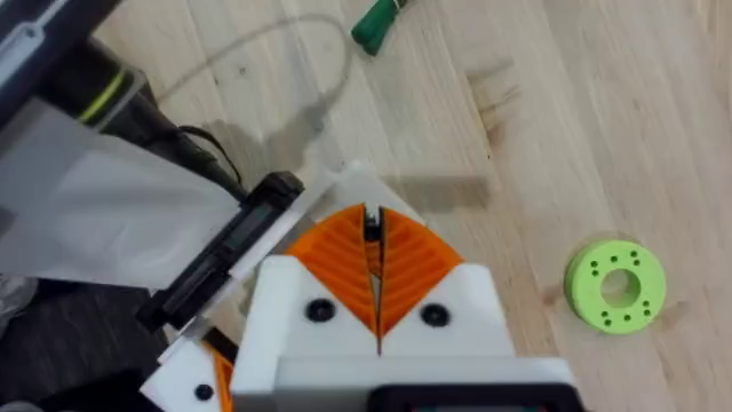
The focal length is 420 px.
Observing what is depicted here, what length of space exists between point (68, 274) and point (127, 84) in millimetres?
86

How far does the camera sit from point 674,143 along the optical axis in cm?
40.9

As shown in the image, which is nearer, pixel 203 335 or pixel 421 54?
pixel 203 335

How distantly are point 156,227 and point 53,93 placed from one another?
80 millimetres

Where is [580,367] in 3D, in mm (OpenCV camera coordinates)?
(208, 167, 414)

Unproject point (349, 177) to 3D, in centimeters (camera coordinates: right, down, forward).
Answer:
(-1.1, -1.2, 22.0)

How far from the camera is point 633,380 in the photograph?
416 millimetres

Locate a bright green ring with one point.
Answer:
[617,285]

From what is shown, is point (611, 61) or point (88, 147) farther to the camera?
point (611, 61)

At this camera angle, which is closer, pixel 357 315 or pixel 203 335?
pixel 357 315

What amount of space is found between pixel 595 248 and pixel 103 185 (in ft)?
1.291

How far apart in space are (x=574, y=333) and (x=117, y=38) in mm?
528

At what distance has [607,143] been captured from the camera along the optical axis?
16.05 inches

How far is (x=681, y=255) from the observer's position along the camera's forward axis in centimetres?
41.3

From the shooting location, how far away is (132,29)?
0.398 m

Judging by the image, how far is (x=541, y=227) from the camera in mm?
409

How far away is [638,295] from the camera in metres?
0.393

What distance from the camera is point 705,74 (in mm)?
408
